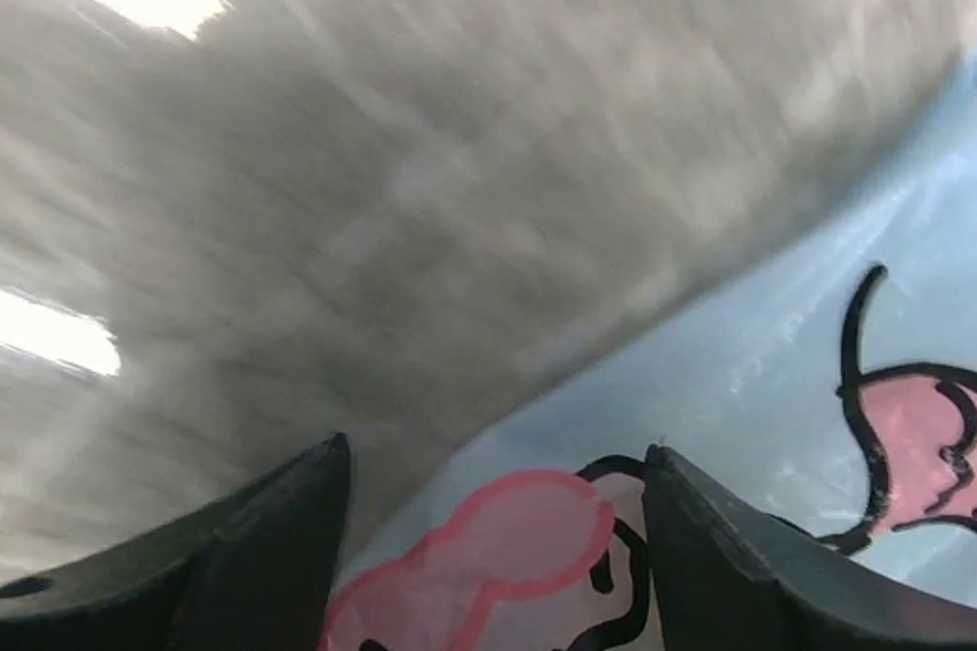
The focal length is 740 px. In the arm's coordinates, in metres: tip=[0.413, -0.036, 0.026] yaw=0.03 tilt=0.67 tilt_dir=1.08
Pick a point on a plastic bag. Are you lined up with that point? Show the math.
Plastic bag: pixel (900, 389)
Going straight down, the gripper lands at: (473, 433)
Offset right in the image: about 0.098 m
Offset up in the image: about 0.006 m
Image right, in the arm's axes = (cos(yaw), sin(yaw)) = (cos(0.03), sin(0.03)) = (1.000, 0.030)
Image up, in the arm's axes = (-sin(yaw), cos(yaw)) = (-0.030, 1.000)
Move = offset right * image right + offset up * image up = 0.098 * (1.000, 0.030) + 0.006 * (-0.030, 1.000) = (0.098, 0.009) m
Target = tip + move = (0.413, -0.036) + (0.098, 0.009) = (0.511, -0.027) m
Distance to move = sqrt(0.098^2 + 0.009^2) = 0.098 m
Lined up (within 0.02 m)? 0.098 >= 0.02, so no
